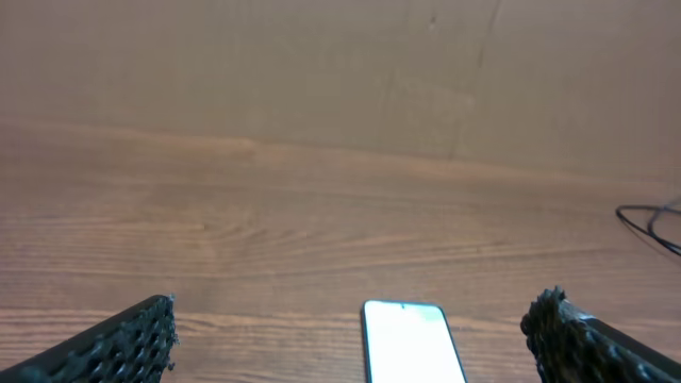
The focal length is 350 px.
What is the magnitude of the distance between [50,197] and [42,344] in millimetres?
209

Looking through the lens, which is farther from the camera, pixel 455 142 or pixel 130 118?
pixel 455 142

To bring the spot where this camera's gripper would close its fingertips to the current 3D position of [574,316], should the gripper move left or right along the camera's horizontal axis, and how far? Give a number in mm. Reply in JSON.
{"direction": "right", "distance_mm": 57}

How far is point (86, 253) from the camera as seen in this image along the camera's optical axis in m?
0.32

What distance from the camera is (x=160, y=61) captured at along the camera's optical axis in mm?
534

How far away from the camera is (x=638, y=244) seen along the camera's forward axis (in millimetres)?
489

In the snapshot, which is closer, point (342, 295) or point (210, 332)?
point (210, 332)

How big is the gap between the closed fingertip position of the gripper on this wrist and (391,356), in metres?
0.20

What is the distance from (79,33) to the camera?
504 mm

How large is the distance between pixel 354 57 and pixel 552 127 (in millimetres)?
407

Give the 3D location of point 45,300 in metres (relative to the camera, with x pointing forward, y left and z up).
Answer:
(0.276, 0.239, -0.087)

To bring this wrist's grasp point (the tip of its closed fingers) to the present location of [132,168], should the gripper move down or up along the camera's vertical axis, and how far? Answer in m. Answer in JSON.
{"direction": "up", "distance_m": 0.066}

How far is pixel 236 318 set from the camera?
28.8 cm

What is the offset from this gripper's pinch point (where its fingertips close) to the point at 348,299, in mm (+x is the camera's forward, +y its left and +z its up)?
(229, -7, -67)

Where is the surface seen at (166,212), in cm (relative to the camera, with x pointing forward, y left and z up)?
(39.5, 20.1, -2.3)

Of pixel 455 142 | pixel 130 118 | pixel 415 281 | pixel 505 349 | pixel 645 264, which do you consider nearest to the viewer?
pixel 505 349

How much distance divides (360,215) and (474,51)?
0.36 meters

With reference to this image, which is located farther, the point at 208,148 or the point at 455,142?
the point at 455,142

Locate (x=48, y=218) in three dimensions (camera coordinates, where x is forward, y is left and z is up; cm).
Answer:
(35.8, 30.6, -2.7)

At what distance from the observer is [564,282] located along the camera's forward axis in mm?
391

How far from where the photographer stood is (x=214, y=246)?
14.15 inches

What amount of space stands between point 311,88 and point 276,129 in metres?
0.09

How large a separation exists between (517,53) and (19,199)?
73.0 centimetres

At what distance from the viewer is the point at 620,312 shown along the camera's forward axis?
361 mm

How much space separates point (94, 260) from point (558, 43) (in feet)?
2.38

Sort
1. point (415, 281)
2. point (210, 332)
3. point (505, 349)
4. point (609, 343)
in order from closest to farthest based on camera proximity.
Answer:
point (609, 343) < point (210, 332) < point (505, 349) < point (415, 281)

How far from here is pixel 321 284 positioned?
13.21 inches
